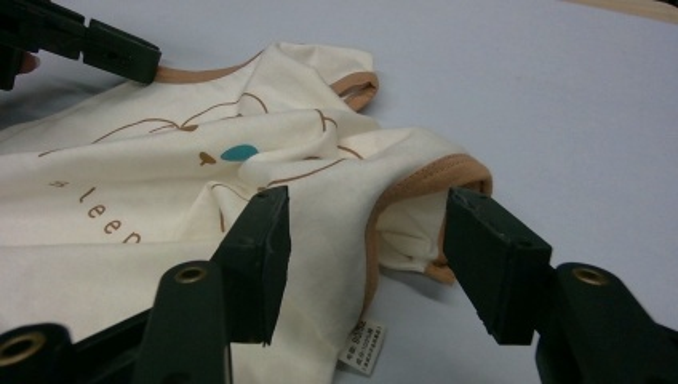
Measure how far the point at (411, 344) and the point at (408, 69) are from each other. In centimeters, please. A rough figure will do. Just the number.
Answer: 18
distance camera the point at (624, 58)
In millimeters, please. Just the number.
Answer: 246
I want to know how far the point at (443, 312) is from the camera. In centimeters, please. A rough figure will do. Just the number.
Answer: 14
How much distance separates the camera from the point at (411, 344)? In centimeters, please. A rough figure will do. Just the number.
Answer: 14
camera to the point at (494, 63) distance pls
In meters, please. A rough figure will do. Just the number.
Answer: 0.24
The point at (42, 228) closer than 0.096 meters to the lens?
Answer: No.
